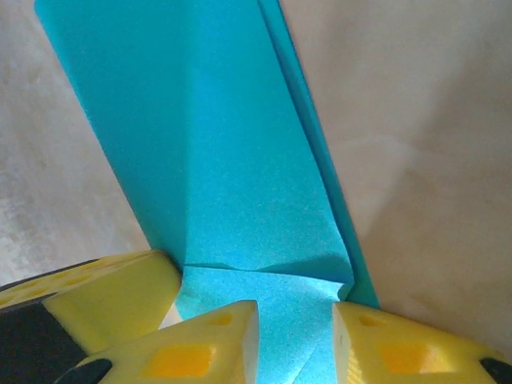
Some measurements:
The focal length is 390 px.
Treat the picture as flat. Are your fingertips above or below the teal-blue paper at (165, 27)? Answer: Below
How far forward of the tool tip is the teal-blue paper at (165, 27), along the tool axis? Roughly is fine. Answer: Roughly 0.03 m
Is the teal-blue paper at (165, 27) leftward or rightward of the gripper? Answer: Left
